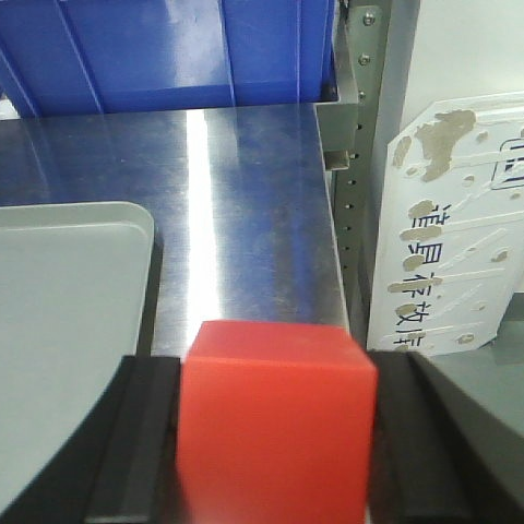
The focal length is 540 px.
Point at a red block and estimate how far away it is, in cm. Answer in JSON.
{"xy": [276, 425], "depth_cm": 8.5}
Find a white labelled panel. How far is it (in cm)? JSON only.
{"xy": [483, 235], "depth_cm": 98.1}
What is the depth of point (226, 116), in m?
0.52
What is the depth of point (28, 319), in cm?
37.3
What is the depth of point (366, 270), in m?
1.08
